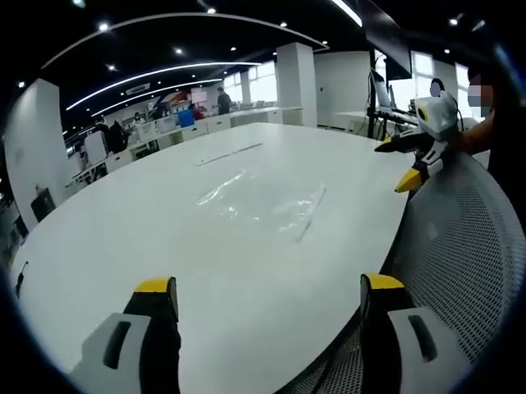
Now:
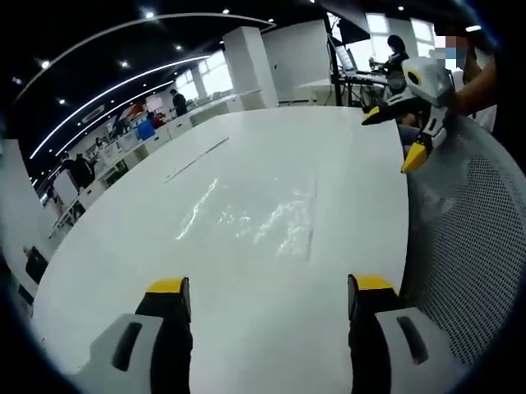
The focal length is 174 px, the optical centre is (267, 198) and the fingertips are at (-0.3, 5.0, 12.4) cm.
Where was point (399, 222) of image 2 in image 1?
[385, 235]
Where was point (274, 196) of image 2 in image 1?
[284, 196]
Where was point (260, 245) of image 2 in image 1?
[258, 234]
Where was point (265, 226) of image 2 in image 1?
[268, 219]
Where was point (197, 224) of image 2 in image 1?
[210, 207]
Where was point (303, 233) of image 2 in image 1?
[298, 230]
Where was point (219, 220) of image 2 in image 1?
[230, 208]
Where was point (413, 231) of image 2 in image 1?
[398, 243]
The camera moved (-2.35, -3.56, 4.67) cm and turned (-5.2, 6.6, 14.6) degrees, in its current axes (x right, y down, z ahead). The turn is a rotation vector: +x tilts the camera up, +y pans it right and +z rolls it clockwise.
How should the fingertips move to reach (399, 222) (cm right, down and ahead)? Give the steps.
Same point in image 1: (385, 235)
Lens distortion: too large to triangulate
Estimated depth ≈ 19.8 cm
Right of the camera ≈ 19.1 cm
Down from the camera ≈ 3.5 cm
Offset = (right, down, depth) − fingertips = (19.1, 3.5, 19.8) − (-0.3, 5.0, 12.4) = (19.4, -1.5, 7.4) cm
Would the fingertips close on that exact spot? no
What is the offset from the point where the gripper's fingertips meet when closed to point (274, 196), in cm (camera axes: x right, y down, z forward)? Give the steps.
Same point in image 1: (284, 196)
Lens distortion: small
Without the rotation = (284, 196) rotated by (5.2, -6.6, -14.6) degrees = (261, 179)
Parallax in y = 179 − 196 = -17 px
Pixels from centre = 179 − 198 = -19 px
Depth = (focal length × move down − pixels from centre × move ahead) ÷ parallax = (174 × (-3.56) − (-19) × 4.67) ÷ (-17) = (-619.44 − (-88.73)) ÷ (-17) = -530.71 ÷ (-17) = 31.2 cm
Right of the camera = (x − centre x) × depth ÷ focal length = (274 − 267) × 31.2 ÷ 174 = 1.3 cm
Down from the camera = (y − centre y) × depth ÷ focal length = (196 − 198) × 31.2 ÷ 174 = -0.4 cm
Offset = (right, down, depth) − fingertips = (1.3, -0.4, 31.2) − (-0.3, 5.0, 12.4) = (1.6, -5.4, 18.8) cm
Would the fingertips close on that exact spot? no
